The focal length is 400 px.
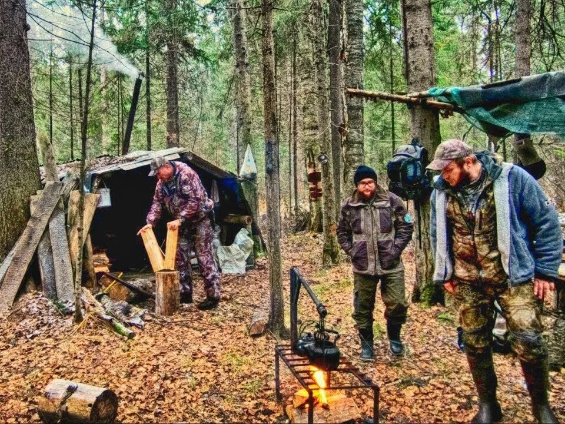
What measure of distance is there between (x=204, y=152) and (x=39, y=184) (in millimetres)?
21699

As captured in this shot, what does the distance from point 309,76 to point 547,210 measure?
26.3 feet

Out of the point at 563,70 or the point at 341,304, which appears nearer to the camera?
the point at 563,70

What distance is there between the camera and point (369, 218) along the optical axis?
4352mm

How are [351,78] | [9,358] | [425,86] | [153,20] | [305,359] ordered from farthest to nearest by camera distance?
[153,20], [351,78], [425,86], [9,358], [305,359]

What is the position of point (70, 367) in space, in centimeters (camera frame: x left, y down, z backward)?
(229, 168, -445)

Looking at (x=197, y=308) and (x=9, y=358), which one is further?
(x=197, y=308)

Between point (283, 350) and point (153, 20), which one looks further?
point (153, 20)

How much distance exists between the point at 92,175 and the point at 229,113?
71.7ft

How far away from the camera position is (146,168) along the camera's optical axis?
9210mm

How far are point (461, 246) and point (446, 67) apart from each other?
13858 millimetres

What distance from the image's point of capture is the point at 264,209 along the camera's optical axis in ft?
82.0

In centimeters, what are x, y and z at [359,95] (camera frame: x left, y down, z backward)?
(-105, -158, -542)

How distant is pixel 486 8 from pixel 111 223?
9.88 meters

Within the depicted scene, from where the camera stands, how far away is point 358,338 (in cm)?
516

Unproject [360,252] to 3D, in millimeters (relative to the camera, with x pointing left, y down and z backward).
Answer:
(-852, 445, -4363)

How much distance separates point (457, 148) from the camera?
2.93m

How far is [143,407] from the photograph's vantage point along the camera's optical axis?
377cm

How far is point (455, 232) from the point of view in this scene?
3.20 m

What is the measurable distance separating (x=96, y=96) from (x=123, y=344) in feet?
47.2

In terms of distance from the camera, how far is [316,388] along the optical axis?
9.17ft

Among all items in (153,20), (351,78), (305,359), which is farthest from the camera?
(153,20)

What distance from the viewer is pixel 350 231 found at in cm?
458
